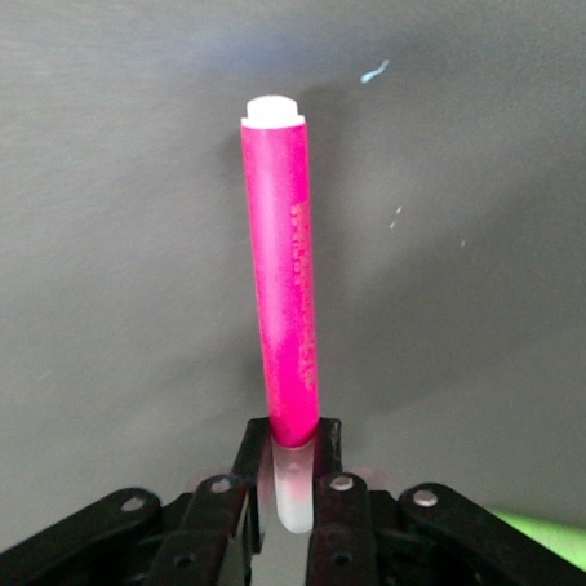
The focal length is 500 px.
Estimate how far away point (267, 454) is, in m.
0.15
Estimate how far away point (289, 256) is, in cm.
12.2
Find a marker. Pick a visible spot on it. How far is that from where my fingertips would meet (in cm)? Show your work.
Where the fingertips would meet: at (295, 470), depth ≈ 16.4 cm
Marker: at (275, 137), depth ≈ 11.0 cm
Ahead = object depth − fingertip depth = 11.0 − 16.4 = -5.4 cm
Right of the fingertips ≈ -0.1 cm
Down from the fingertips ≈ -9.4 cm
Distance = √(ahead² + right² + down²) = √((-5.4)² + (-0.1)² + (-9.4)²) = 10.8 cm
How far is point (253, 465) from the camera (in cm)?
13.2
